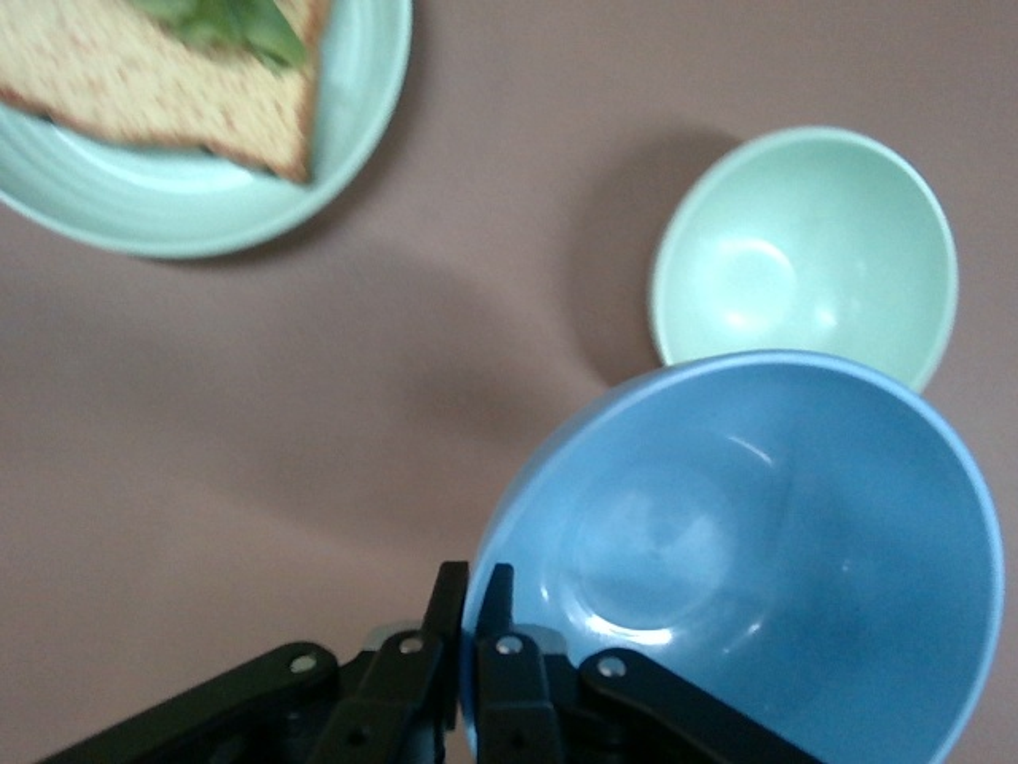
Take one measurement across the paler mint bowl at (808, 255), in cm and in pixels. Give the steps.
Physical span ≈ 13.0 cm
Edge pixels: (661, 237), (957, 269)
Span in the image = √((957 - 661)² + (269 - 237)²) = 298 px
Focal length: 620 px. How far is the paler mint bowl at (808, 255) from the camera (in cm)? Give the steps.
Depth = focal length · physical span / span in the image = 620 · 13.0 / 298 = 27.0 cm
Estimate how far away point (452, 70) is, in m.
0.275
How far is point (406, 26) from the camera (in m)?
0.246
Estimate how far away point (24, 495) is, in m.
0.282
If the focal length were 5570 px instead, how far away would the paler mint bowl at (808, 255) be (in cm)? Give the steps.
Depth = focal length · physical span / span in the image = 5570 · 13.0 / 298 = 243.0 cm
